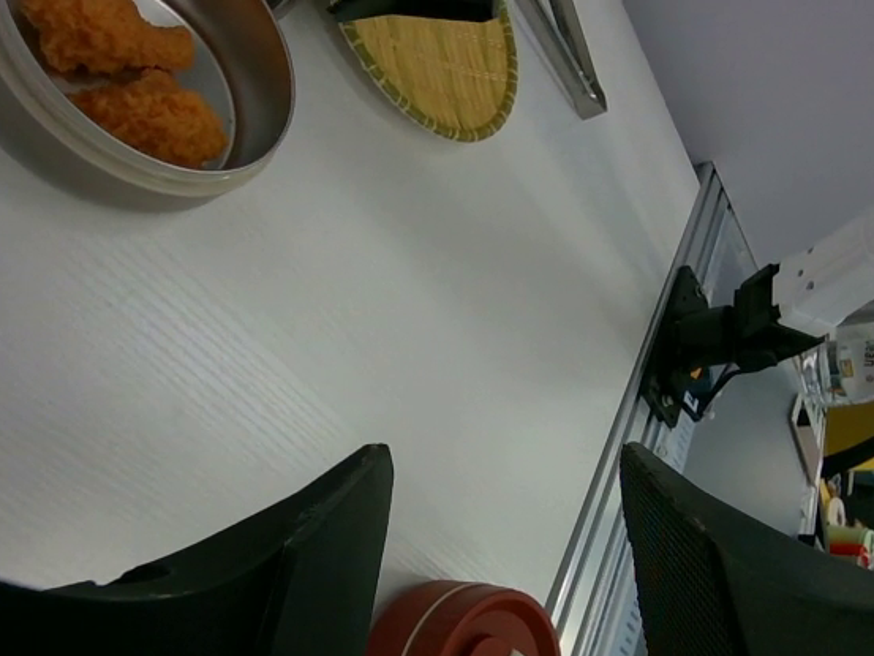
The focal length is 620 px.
**Question:** My fingers vs the food at column 163, row 119: how far apart, left to right? Answer in cm.
**Answer:** left by 13.7 cm

**Question:** My fingers vs the woven plate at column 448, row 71: how far apart, left to right? Answer in cm.
**Answer:** left by 3.8 cm

